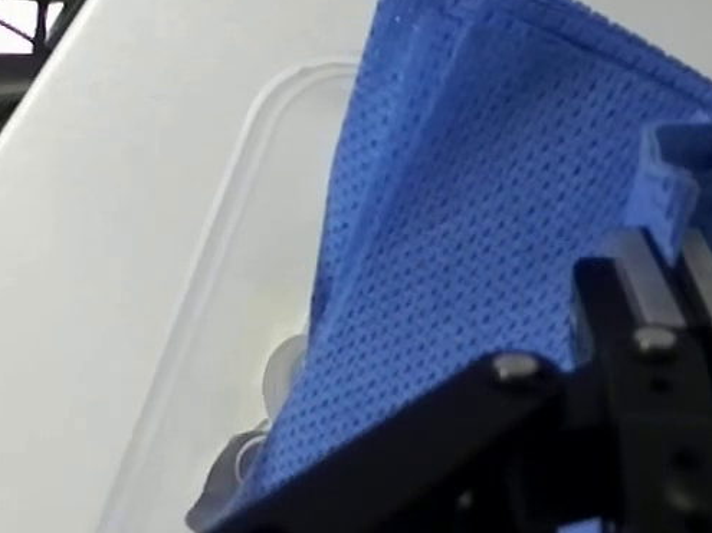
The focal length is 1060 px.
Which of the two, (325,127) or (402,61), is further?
(325,127)

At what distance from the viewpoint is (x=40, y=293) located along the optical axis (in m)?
0.323

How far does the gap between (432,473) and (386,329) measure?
0.108 meters

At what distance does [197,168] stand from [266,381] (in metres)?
0.063

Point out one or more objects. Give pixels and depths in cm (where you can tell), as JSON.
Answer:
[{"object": "low clear container", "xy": [183, 437]}, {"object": "blue cloth", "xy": [478, 206], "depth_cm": 20.2}]

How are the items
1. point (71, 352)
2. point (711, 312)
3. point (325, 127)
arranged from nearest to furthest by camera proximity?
point (711, 312) → point (325, 127) → point (71, 352)

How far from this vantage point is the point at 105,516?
0.331 meters

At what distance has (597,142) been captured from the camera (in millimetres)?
191

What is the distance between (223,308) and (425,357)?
0.108m

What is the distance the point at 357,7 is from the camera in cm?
27.5

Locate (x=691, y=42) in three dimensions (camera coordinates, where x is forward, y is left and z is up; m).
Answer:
(0.249, -0.083, 0.055)

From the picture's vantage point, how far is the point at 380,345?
0.697ft

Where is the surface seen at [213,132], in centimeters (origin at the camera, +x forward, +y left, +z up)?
(29.5, 3.9, 3.7)

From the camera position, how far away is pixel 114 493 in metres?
0.328

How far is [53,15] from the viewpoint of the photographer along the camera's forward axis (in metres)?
0.932

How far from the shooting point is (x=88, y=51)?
0.303 metres

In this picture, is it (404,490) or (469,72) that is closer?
(404,490)
